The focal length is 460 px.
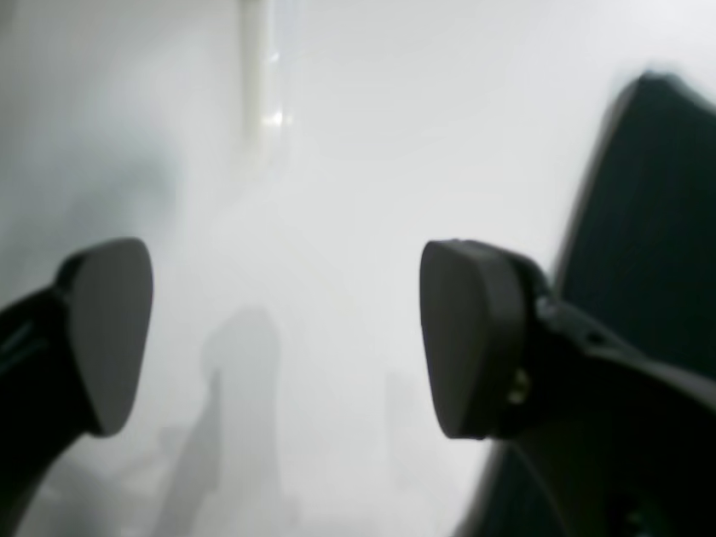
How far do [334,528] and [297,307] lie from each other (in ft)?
0.313

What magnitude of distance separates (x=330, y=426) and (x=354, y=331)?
4.3 cm

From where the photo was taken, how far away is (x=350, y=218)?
0.716 feet

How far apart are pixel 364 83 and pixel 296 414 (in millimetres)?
160

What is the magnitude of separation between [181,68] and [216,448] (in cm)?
17.7

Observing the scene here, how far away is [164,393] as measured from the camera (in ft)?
0.635

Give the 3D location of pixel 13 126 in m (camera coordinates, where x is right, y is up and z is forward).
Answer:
(-0.162, 0.067, 0.198)

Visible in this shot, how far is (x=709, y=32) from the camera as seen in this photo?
26.3 cm

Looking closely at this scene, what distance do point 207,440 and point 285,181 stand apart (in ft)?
0.400

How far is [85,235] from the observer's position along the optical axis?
0.196 m

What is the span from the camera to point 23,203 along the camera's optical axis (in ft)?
0.637

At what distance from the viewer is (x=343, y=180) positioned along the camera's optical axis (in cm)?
22.0

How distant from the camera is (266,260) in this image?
0.686ft

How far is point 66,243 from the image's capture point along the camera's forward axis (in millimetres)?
194

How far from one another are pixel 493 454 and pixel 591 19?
222 mm

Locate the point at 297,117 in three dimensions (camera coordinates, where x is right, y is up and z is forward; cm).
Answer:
(-3.0, 7.2, 22.1)

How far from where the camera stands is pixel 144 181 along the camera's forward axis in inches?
8.05

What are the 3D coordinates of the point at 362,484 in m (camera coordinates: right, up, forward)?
(0.001, -0.093, 0.200)
